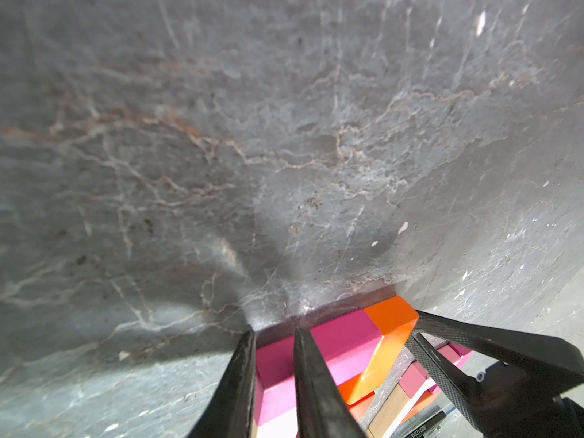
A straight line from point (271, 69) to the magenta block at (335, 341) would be 0.104 m long.
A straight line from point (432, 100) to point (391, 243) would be 0.055 m long.
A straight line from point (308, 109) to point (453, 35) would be 0.050 m long.
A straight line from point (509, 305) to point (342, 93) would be 0.385 m long.
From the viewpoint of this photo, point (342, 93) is 0.063 m away.
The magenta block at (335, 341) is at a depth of 0.112 m.
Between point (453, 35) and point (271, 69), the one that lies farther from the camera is point (453, 35).
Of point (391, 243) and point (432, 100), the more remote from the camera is point (391, 243).
